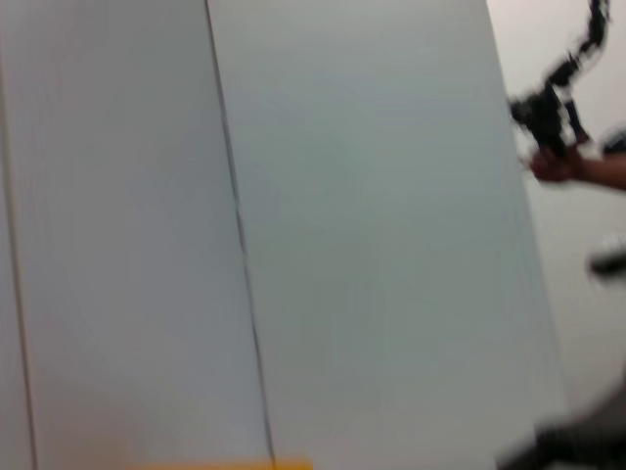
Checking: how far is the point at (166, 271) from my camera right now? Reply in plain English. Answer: The camera is separated from the point at (166, 271) by 0.619 meters.
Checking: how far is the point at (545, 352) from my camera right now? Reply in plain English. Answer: The camera is separated from the point at (545, 352) by 0.738 meters.
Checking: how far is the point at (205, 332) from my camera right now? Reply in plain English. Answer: The camera is separated from the point at (205, 332) by 0.649 meters.
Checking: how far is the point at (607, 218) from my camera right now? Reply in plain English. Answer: The camera is separated from the point at (607, 218) by 2.050 meters.
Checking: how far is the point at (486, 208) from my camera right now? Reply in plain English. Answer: The camera is separated from the point at (486, 208) by 0.791 meters.
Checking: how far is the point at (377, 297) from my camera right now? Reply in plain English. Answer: The camera is separated from the point at (377, 297) by 0.837 meters.
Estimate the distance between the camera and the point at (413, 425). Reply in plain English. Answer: Measured from the camera, the point at (413, 425) is 0.794 meters away.
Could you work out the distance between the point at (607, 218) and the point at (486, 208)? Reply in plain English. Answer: The distance separating the point at (607, 218) and the point at (486, 208) is roughly 1.485 meters.
